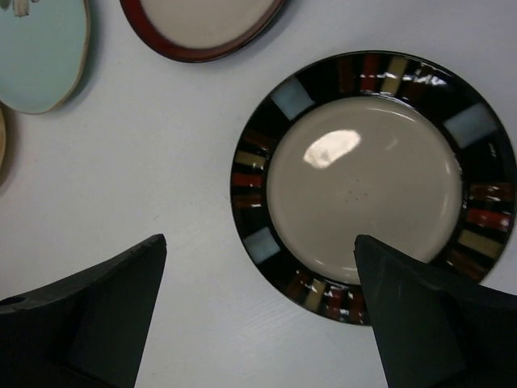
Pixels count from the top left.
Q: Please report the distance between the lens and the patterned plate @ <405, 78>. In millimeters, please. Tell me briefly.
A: That's 239 millimetres.
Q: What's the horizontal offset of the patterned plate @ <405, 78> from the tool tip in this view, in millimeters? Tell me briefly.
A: Roughly 111 millimetres right for the patterned plate @ <405, 78>.
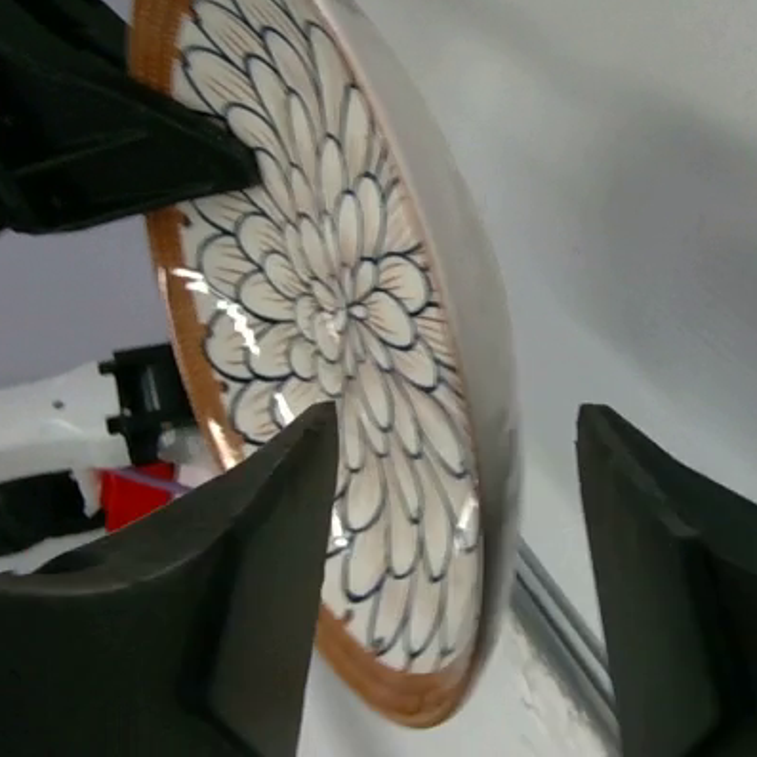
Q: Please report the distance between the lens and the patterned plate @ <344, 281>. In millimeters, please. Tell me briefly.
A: That's 208 millimetres.
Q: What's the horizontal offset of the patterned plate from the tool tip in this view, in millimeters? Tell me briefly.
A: Roughly 31 millimetres left for the patterned plate.
